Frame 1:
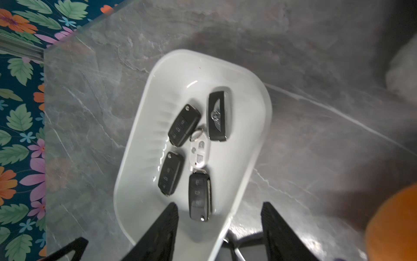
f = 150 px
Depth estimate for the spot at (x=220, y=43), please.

Maybe 225 mm.

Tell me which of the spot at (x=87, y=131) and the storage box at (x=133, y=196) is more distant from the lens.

The spot at (x=87, y=131) is deeper.

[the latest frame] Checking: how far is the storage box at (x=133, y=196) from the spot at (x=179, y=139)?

I'd say 100 mm.

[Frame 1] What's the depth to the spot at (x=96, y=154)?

Depth: 335 mm.

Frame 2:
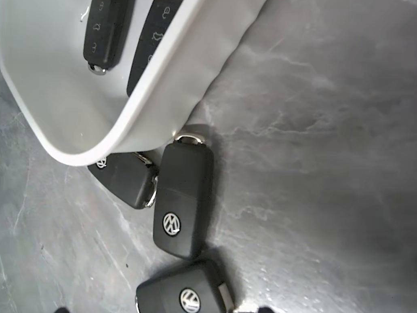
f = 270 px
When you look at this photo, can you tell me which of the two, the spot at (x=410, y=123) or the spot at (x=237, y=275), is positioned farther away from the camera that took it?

Farther: the spot at (x=237, y=275)

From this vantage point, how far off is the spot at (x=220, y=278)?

The camera is 154 mm from the spot at (x=220, y=278).

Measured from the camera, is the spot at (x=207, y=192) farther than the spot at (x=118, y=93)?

No.

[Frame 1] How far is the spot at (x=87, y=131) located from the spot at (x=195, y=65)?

Roughly 333 mm in a straight line.

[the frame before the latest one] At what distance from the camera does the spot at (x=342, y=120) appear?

167 mm, roughly.

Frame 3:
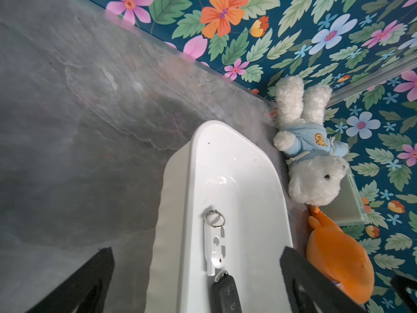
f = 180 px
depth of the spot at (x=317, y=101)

489 mm.

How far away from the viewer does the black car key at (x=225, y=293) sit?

184 mm.

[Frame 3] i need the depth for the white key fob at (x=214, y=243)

Depth: 209 mm.

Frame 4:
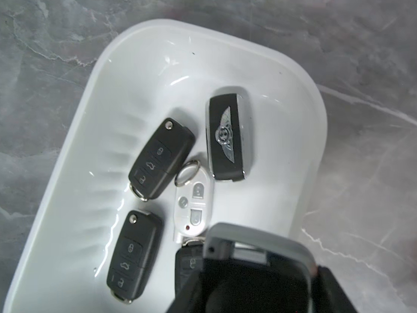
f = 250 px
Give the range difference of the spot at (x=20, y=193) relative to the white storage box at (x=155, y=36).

The gap is 112 mm.

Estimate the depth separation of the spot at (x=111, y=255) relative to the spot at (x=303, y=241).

Depth difference is 41 mm.

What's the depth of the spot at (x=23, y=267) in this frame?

Close to 189 mm.

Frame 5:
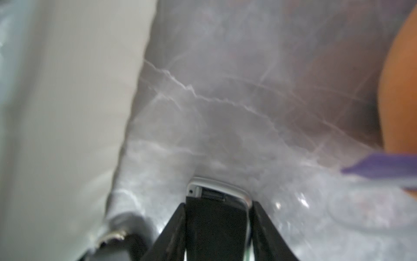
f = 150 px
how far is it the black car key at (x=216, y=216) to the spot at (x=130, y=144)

Around 69 mm.

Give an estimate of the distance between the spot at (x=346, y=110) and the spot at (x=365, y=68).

It comes to 26 mm.

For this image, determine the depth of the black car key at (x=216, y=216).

Maybe 83 mm.

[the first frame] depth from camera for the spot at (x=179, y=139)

The depth is 226 mm.

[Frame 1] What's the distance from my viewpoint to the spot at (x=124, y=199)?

About 205 mm.

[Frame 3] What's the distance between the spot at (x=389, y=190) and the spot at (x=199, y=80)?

Around 736 mm.

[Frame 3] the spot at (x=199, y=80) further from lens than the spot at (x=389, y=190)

No.

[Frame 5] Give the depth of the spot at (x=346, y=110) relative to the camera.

Roughly 92 mm.

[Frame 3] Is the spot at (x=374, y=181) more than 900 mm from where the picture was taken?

No.

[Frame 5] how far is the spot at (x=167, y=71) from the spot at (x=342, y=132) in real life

Roughly 117 mm in a straight line.

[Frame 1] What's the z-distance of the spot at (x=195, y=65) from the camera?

Maybe 189 mm.

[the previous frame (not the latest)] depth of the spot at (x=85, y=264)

Maybe 226 mm.

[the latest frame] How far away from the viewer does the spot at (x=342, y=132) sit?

It's about 92 mm away.

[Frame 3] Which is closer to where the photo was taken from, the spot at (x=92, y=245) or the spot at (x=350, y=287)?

It looks like the spot at (x=92, y=245) is nearer.

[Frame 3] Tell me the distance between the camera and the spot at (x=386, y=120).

The camera is 623 mm from the spot at (x=386, y=120).

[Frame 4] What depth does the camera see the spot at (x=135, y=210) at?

It's 237 mm away.

